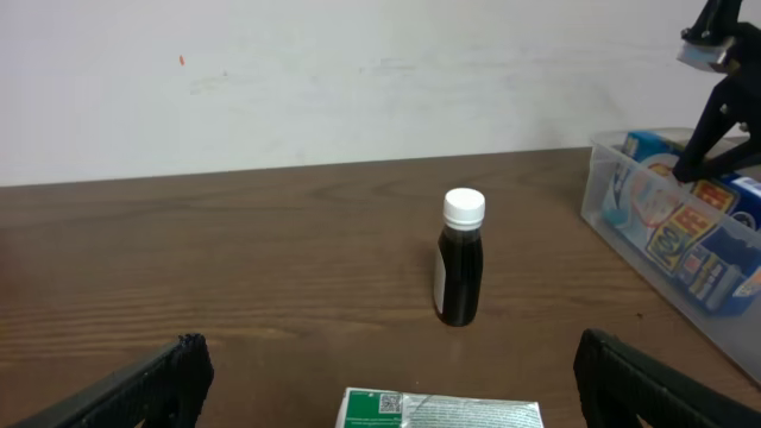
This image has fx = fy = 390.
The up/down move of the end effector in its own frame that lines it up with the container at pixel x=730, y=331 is 12.8 cm down.
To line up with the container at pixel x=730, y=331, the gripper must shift right.
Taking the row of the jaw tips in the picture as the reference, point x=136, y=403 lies below it.
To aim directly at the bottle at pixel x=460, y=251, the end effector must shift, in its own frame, down.
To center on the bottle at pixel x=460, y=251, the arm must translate right.
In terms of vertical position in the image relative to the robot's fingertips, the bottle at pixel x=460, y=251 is further up.
